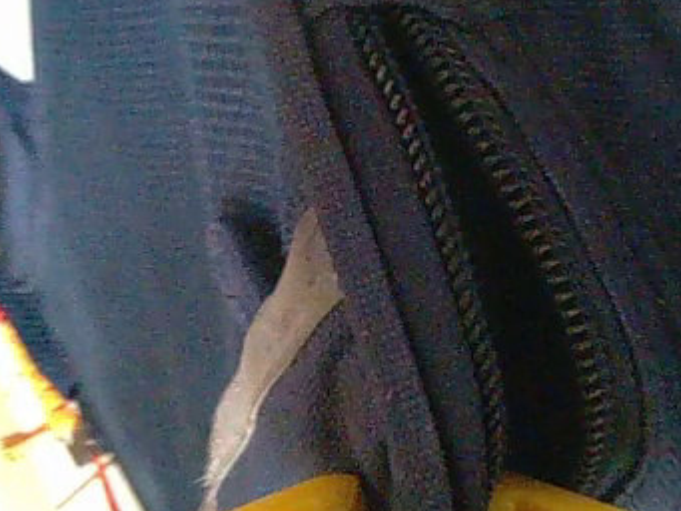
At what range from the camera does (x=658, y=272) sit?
88 mm

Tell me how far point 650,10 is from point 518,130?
0.019m

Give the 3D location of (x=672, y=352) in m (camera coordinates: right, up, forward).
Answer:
(0.038, -0.011, 0.089)

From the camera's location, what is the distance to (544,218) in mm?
82

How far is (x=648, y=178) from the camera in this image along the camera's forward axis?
0.086 m

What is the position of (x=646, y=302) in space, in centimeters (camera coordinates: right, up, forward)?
(3.4, -0.5, 8.7)

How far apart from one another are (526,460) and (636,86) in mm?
44

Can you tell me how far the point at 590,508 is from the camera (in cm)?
7.8

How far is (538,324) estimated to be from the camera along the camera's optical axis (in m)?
0.084

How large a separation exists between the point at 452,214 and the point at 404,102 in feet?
0.038

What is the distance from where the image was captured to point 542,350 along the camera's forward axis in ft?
0.278

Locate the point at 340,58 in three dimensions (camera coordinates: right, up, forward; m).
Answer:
(0.000, 0.019, 0.075)

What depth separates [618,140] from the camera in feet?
0.283

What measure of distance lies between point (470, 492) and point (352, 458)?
17mm

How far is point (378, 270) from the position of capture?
0.073 metres

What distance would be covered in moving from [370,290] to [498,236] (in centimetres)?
1.8

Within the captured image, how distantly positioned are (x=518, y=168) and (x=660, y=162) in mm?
18

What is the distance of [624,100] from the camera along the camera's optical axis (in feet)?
0.278
